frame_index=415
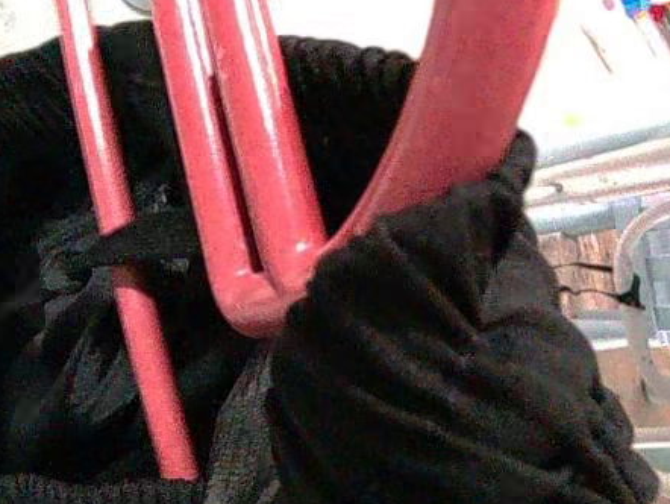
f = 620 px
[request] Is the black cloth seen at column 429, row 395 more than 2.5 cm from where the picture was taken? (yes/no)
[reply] yes
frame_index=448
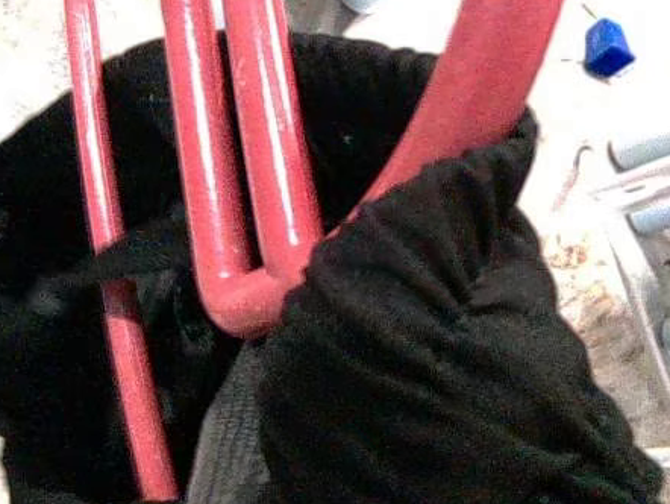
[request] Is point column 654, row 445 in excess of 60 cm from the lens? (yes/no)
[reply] yes
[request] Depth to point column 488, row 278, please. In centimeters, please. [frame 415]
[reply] Its depth is about 6.6 cm.
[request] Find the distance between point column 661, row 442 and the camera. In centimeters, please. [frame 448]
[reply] 115.2 cm, roughly.
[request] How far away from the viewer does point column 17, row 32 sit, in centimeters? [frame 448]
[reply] I'd estimate 74.6 cm.
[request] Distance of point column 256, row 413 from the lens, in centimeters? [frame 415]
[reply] Looks like 9.0 cm.
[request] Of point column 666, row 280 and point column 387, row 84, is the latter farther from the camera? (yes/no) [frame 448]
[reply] no
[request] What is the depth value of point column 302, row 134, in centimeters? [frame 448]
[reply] It's roughly 8.8 cm from the lens.
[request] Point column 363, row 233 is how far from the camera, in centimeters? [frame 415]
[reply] About 6.6 cm from the camera.
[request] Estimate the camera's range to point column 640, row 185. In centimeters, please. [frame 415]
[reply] Close to 75.9 cm.
